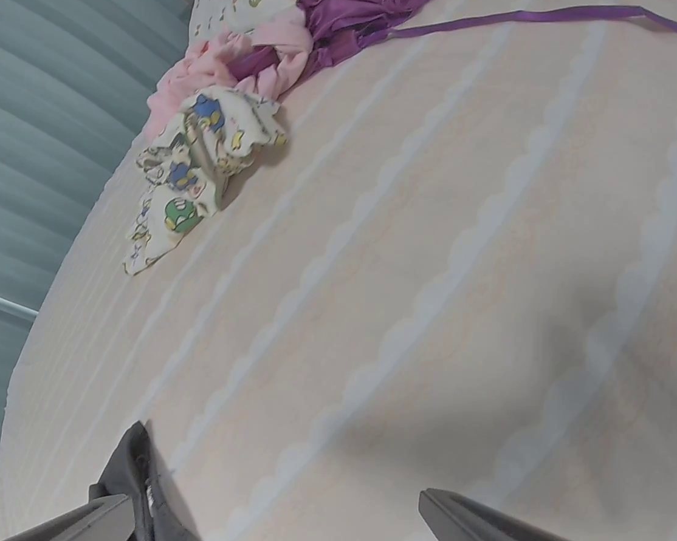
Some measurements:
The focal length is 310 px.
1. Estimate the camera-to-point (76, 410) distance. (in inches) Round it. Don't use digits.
thirteen inches
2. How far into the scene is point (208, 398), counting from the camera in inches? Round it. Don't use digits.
eight inches
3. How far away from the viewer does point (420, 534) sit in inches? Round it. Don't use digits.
four inches
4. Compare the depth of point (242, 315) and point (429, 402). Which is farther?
point (242, 315)
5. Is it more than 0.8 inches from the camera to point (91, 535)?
yes
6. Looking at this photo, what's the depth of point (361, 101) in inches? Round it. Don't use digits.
eleven inches
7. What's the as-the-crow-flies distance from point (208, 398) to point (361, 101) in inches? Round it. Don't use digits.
eleven inches
